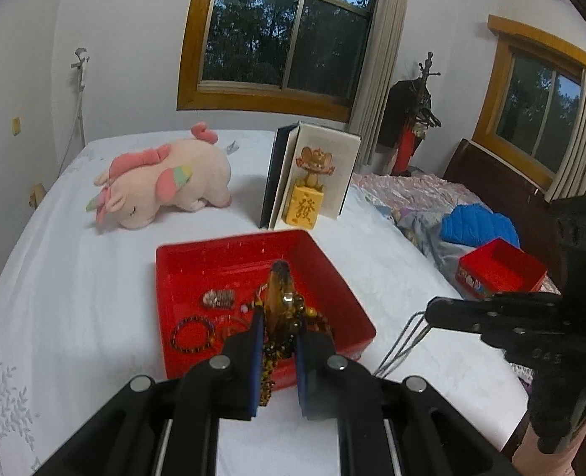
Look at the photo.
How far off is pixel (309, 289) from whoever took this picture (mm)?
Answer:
Maybe 432 millimeters.
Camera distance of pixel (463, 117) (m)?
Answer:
2.145 meters.
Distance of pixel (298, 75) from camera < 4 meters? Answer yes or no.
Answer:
yes
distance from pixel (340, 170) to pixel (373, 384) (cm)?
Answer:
About 54.5 centimeters apart.
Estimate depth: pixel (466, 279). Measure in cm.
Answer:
The camera is 59.7 centimeters from pixel (466, 279).
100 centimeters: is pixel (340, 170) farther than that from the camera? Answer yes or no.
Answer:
no
